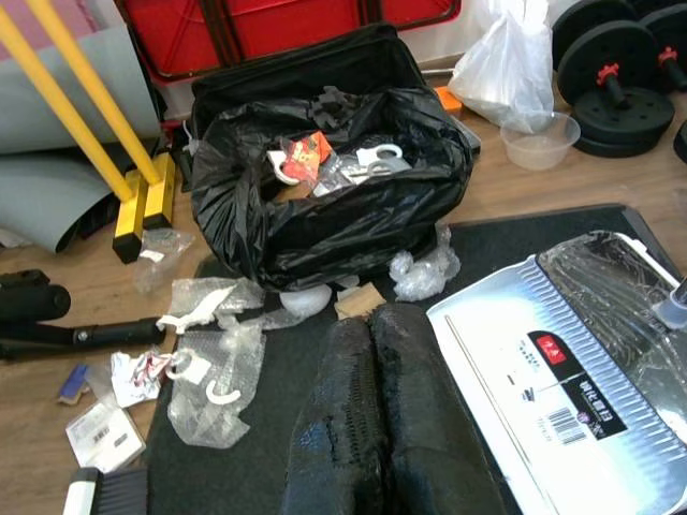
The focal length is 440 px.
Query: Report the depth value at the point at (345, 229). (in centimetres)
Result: Roughly 78.8 centimetres
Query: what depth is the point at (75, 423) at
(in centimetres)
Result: Roughly 77.0 centimetres
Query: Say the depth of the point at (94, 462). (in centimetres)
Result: Roughly 70.8 centimetres
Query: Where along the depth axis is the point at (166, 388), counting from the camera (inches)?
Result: Roughly 30.5 inches
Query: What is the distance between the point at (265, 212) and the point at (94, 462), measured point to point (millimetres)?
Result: Roughly 495 millimetres
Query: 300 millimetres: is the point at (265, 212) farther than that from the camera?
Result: Yep
